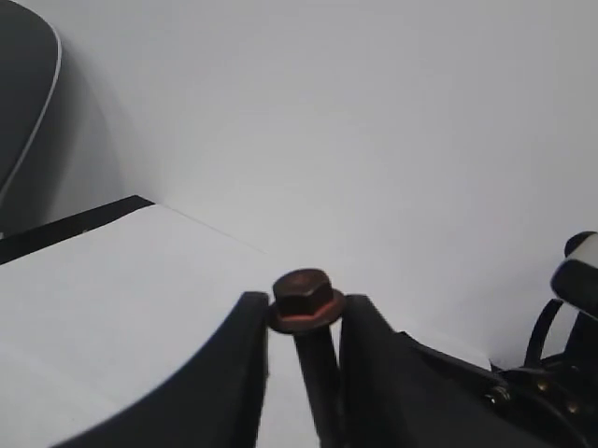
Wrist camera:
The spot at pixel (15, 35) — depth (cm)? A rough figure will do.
77
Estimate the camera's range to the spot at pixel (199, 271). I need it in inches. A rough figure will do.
26
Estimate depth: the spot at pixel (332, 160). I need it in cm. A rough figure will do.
66
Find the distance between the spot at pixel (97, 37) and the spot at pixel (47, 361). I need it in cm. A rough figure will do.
53
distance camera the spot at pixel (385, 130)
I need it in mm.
609
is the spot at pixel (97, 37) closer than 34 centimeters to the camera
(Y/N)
N
